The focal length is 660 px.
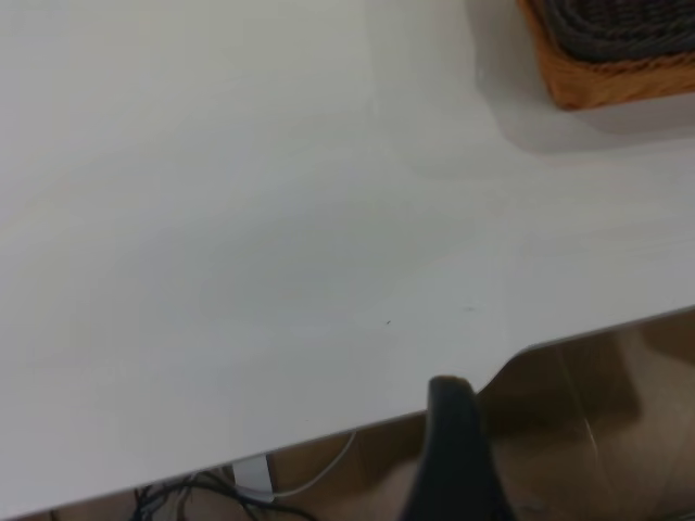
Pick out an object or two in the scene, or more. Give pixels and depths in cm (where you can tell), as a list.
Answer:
- black basket [630,26]
- brown basket [608,81]: 45.1 cm

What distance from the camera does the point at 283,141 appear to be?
1.753 feet

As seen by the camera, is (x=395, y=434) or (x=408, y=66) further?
(x=395, y=434)

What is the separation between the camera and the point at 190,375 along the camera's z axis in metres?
0.47

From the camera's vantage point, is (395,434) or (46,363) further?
(395,434)

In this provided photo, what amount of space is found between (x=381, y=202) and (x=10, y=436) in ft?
1.02

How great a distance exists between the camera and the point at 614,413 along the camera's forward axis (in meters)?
1.16

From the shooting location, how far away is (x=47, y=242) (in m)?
0.51

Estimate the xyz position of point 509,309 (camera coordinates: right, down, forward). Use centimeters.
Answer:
(11.2, 3.0, 48.4)

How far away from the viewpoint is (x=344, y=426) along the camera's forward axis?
46.0 cm

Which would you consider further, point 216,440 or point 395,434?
point 395,434

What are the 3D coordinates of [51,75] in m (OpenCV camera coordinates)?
(-0.253, -0.161, 0.560)

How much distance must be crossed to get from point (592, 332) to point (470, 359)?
91mm

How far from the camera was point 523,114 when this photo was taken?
1.758 ft

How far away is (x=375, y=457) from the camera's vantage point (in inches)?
42.77

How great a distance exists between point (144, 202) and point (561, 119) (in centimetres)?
33.5

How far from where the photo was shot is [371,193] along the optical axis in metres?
0.52

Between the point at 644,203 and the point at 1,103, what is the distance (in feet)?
1.70
